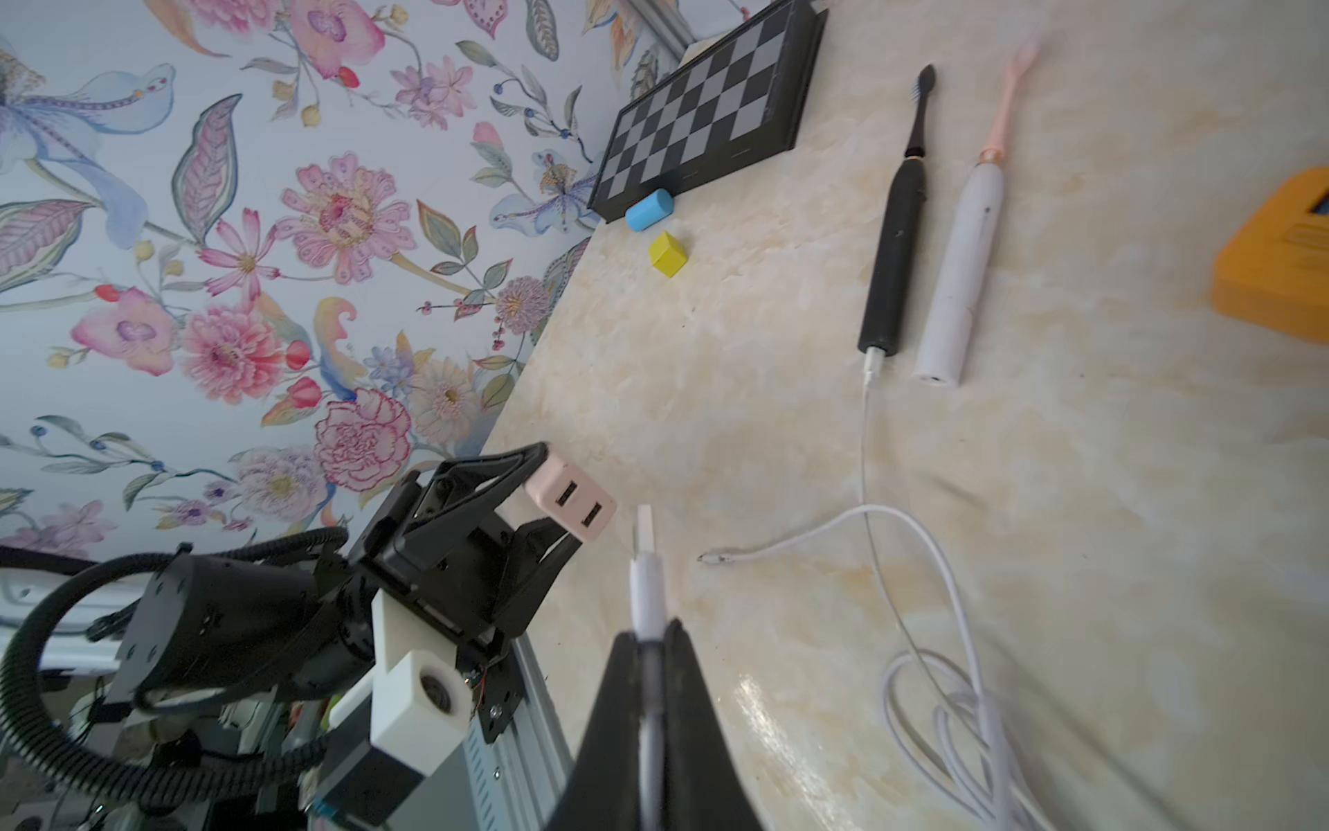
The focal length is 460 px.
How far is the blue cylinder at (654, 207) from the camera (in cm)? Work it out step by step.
Physical size ≈ 6.4 cm
Opposite edges: (628, 225), (671, 197)
Size in the image = √((671 - 628)² + (225 - 197)²) = 51 px
Distance from the camera = focal length × physical size / size in the image = 460 × 6.4 / 51 = 57.7 cm
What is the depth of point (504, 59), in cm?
63.7
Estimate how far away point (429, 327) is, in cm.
70.9
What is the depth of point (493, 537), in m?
0.28
